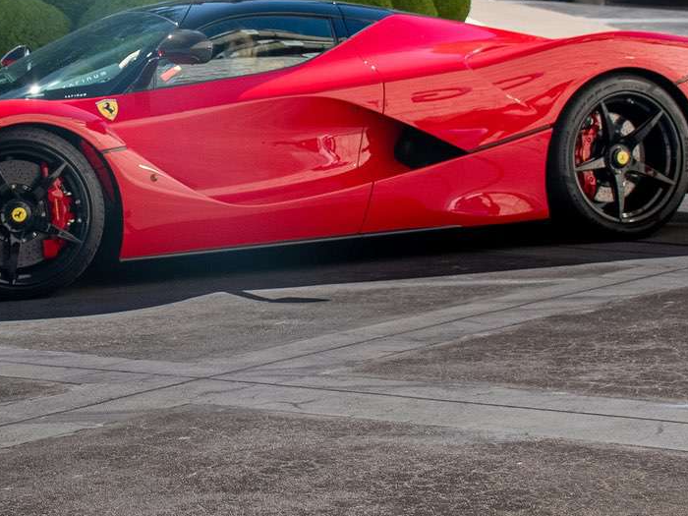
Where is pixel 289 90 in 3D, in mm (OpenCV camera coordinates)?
(-239, -738, 7902)

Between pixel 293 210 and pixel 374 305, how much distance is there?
936 mm

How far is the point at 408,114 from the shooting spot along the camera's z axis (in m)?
8.11

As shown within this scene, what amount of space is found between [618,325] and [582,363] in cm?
69

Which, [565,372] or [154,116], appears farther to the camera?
[154,116]

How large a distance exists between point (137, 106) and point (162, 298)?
0.85m

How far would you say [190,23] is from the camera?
812cm

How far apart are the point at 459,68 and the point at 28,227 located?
2.16 m

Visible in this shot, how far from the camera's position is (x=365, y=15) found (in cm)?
839

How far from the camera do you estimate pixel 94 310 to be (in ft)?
23.6

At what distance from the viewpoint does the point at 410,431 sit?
16.5 feet

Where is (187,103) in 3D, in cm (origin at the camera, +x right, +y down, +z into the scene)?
(-68, -67, 772)

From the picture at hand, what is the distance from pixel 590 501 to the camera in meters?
4.36

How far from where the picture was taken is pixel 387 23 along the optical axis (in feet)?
27.5

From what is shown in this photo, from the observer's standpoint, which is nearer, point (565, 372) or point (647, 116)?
point (565, 372)

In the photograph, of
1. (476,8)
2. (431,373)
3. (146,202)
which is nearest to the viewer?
(431,373)

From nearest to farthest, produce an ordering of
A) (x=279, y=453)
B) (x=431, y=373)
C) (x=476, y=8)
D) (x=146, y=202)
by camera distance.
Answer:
(x=279, y=453), (x=431, y=373), (x=146, y=202), (x=476, y=8)

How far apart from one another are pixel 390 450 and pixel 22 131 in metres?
3.08

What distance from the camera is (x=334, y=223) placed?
805 cm

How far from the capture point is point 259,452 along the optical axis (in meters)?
4.81

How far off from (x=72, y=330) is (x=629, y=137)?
3269mm

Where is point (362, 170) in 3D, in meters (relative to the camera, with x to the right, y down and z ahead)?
(0.08, -0.39, 8.06)

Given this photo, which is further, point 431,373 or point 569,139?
point 569,139
